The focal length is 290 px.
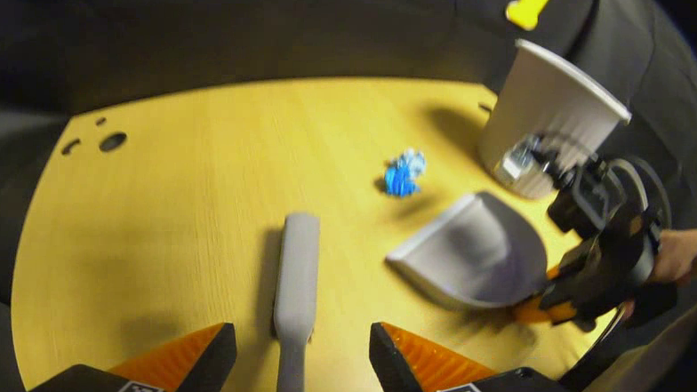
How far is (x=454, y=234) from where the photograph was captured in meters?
0.35

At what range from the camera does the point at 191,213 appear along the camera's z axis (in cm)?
30.6

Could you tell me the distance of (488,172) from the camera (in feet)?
1.55

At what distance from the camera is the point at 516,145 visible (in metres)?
0.38

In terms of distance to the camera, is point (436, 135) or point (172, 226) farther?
point (436, 135)

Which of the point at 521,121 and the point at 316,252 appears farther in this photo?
the point at 521,121

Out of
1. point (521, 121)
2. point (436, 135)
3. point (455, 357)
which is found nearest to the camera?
point (455, 357)

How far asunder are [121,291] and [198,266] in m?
0.10

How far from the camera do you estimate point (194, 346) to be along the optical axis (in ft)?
0.32

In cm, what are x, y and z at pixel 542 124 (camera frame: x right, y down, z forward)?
(27.3, -11.0, 31.5)

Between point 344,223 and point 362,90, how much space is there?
0.37 metres

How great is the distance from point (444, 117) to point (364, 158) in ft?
0.83

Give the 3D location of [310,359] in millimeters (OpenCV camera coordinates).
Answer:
(-30, 174, 225)

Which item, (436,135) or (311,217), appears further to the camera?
(436,135)

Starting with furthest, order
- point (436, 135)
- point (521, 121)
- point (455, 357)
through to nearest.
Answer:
1. point (436, 135)
2. point (521, 121)
3. point (455, 357)

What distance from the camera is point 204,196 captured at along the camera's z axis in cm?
32.9

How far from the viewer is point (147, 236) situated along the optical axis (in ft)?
0.89

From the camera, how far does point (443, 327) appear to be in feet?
0.88

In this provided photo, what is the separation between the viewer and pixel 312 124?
46.2cm

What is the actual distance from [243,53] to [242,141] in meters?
0.18

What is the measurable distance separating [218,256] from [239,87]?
0.39 m

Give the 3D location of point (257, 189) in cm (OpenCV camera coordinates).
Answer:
(-11.7, -0.9, 35.2)

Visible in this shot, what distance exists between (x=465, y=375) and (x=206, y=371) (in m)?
0.10
